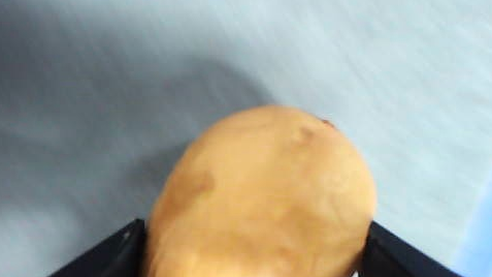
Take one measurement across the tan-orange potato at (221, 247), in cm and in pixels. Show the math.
True size ≈ 4.7 cm
Endpoints: (149, 233), (351, 275)
Size in pixels = √((351 - 149)² + (275 - 233)²) = 206 px
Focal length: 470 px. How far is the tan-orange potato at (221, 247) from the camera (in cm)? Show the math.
Distance from the camera = focal length · true size / size in pixels = 470 · 4.7 / 206 = 10.7 cm
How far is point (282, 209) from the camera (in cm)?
9.9
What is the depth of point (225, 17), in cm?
15.0
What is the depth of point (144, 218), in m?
0.162
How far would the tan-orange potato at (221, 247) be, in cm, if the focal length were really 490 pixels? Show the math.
Distance from the camera = focal length · true size / size in pixels = 490 · 4.7 / 206 = 11.2 cm
